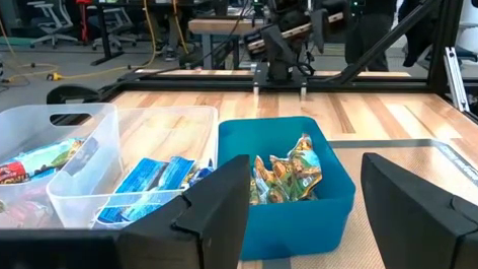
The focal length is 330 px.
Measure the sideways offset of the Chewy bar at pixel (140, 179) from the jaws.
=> Roughly 170 millimetres left for the Chewy bar at pixel (140, 179).
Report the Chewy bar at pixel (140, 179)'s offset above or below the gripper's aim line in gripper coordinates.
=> The up/down offset of the Chewy bar at pixel (140, 179) from the tool axis, in the gripper frame, is 143 millimetres down.
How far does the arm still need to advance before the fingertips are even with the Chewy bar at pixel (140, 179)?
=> Approx. 229 millimetres.
